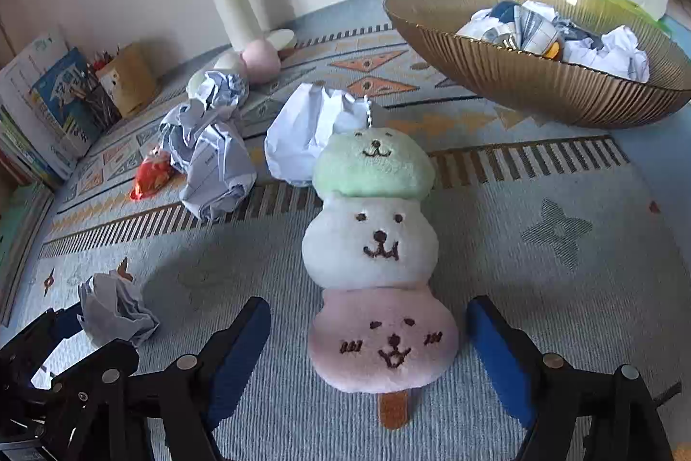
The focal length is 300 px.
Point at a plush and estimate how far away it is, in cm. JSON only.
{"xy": [368, 162], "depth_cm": 11.7}
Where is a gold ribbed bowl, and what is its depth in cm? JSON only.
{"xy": [427, 10], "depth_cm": 22.8}
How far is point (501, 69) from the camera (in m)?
0.120
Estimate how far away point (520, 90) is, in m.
0.128
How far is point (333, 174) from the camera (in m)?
0.119
